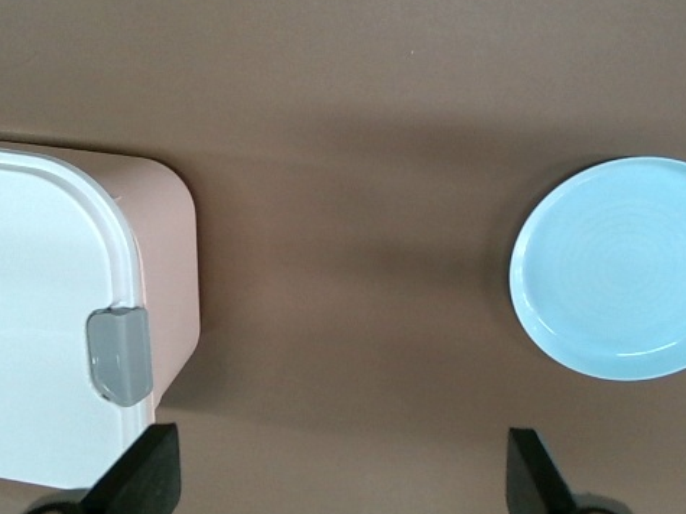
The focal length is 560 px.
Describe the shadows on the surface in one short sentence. Soft, blurry shadows fall across the brown surface.
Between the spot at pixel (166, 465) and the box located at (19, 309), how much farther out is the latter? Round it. 22 centimeters
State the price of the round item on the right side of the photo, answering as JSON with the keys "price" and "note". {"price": null, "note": "The price can't be told from the photo."}
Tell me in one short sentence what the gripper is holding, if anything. The gripper doesn't appear to be holding anything, as the space between its fingers is empty.
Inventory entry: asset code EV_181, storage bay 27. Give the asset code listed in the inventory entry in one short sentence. The asset code is EV_181.
